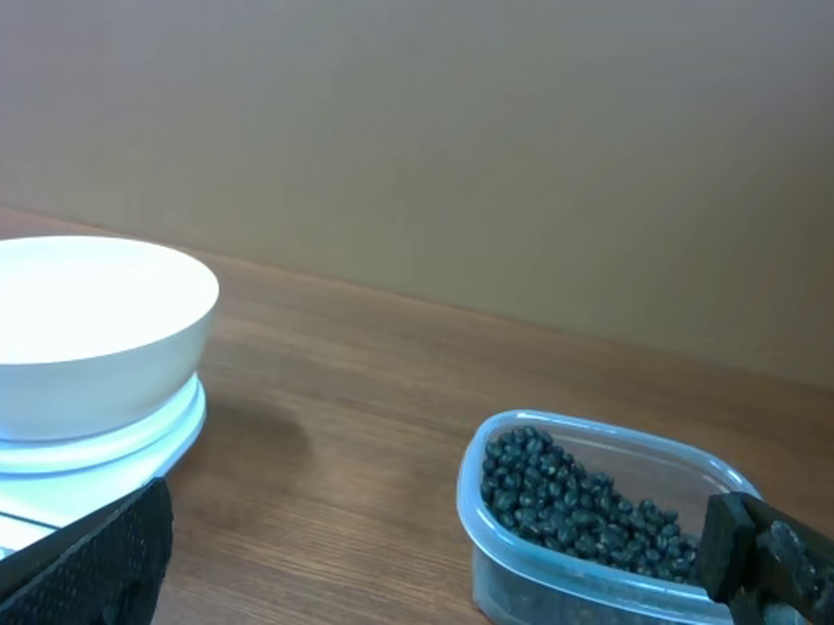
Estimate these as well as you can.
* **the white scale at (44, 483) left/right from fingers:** left by 211 mm
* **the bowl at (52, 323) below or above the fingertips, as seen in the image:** above
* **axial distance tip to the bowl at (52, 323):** 265 mm
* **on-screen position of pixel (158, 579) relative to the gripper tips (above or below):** below
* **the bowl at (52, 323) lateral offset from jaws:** left by 266 mm
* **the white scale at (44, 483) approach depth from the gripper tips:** 154 mm
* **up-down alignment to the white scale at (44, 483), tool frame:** down by 132 mm
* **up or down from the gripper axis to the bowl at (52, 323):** down
